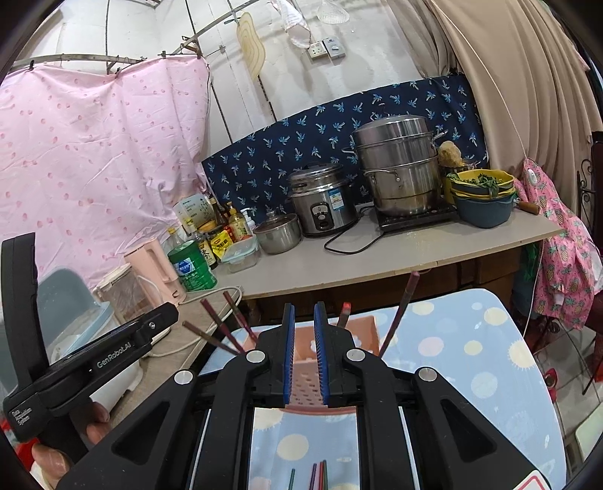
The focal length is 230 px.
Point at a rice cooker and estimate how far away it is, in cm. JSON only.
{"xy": [321, 193], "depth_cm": 82.3}
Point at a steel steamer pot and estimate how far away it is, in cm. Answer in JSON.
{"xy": [396, 153], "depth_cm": 61.8}
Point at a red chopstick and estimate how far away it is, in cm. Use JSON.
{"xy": [237, 313], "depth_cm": 33.0}
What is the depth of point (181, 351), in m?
0.468
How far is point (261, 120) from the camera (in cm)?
108.6
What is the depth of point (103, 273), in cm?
56.1
